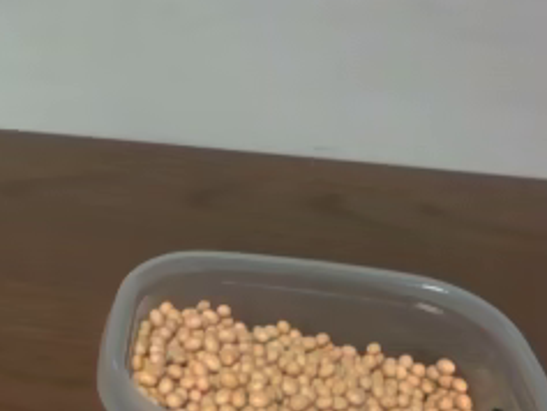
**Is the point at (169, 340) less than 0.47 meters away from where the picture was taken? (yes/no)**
yes

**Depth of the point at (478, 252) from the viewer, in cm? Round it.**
53 centimeters

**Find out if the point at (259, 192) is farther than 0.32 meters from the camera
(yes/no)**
yes

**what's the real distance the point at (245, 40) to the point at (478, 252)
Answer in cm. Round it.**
22 centimeters

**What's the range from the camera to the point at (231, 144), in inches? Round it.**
25 inches

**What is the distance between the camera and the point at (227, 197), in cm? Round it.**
55 centimeters

